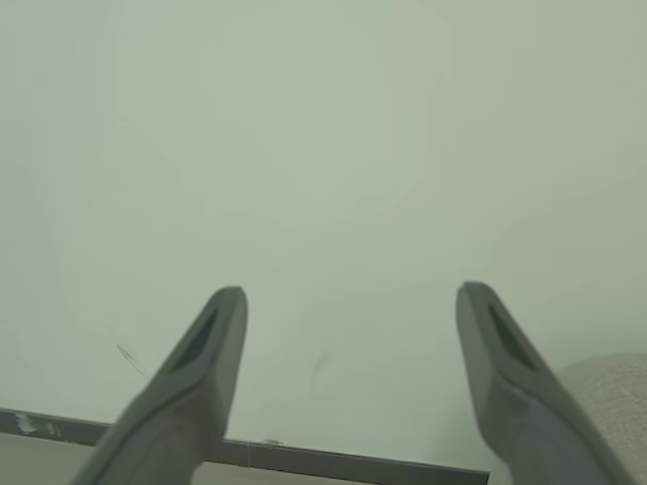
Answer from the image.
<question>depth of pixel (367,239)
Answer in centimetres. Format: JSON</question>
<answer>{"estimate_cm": 52.3}</answer>
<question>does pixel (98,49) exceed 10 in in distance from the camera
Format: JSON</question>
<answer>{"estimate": true}</answer>
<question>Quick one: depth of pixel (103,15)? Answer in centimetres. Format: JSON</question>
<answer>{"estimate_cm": 48.5}</answer>
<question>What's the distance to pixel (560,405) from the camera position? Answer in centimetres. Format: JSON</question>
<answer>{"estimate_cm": 7.4}</answer>
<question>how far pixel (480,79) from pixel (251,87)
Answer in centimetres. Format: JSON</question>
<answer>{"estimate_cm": 19.8}</answer>
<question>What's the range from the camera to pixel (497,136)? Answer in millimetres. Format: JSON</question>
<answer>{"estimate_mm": 459}</answer>
